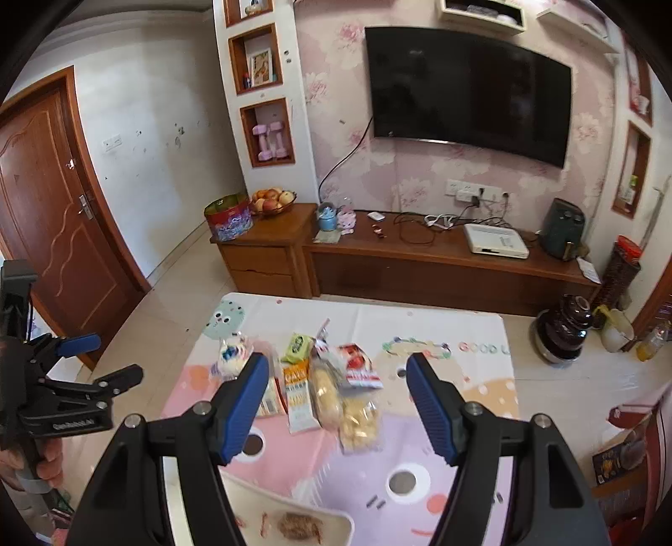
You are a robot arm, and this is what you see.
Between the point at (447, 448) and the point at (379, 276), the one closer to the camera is the point at (447, 448).
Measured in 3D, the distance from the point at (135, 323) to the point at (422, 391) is 2.16 metres.
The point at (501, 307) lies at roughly 1.23 metres from the camera.
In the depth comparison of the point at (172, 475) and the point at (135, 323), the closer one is the point at (172, 475).
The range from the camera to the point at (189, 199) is 2.14 metres.
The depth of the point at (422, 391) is 0.09 metres.
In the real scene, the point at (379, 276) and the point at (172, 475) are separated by 1.21 metres, point to point.
